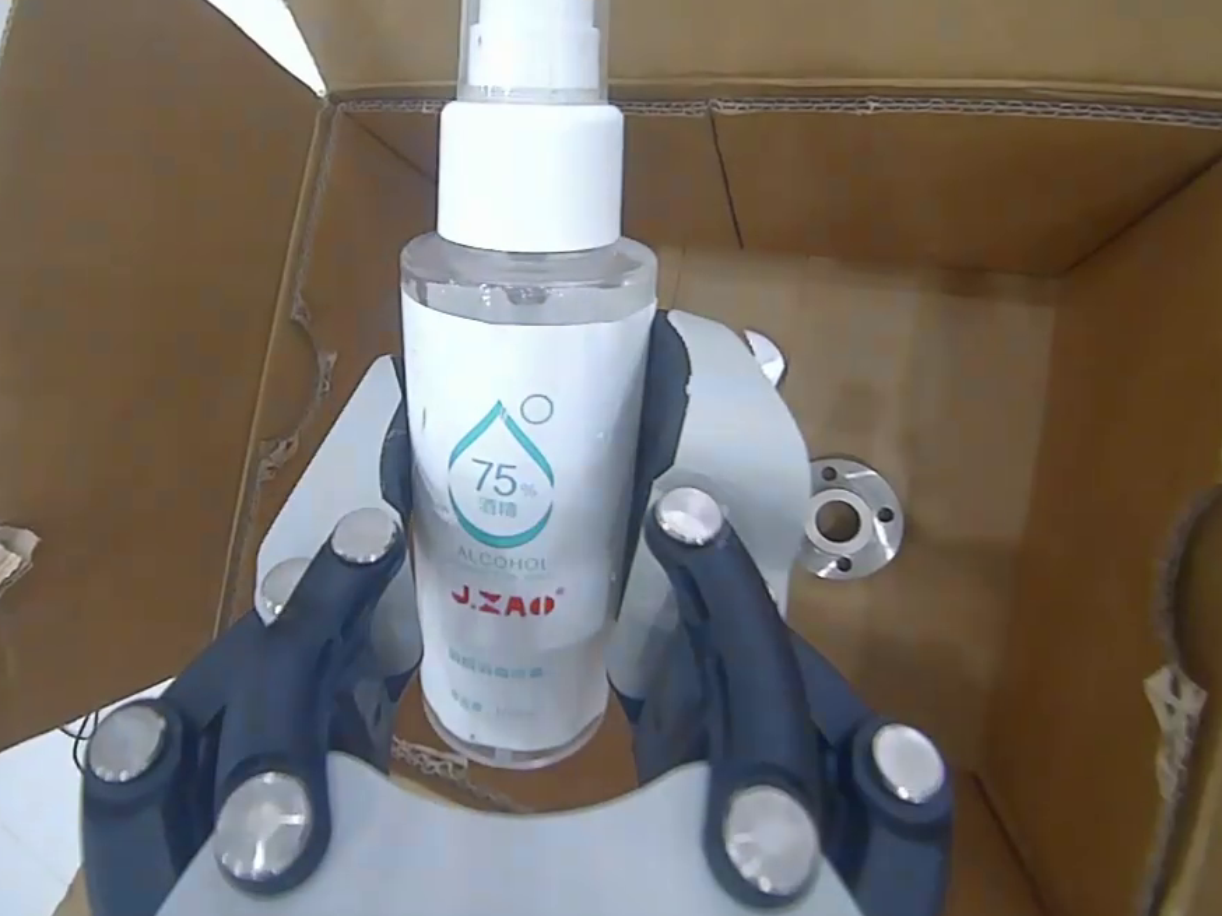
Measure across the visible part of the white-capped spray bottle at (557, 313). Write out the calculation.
Real size ≈ 3.9 cm
Opposite edges: (403, 313), (653, 313)
Apparent size = 653 − 403 = 250 px
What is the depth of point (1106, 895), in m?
0.164
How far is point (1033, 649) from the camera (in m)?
0.254
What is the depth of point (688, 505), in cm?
8.8
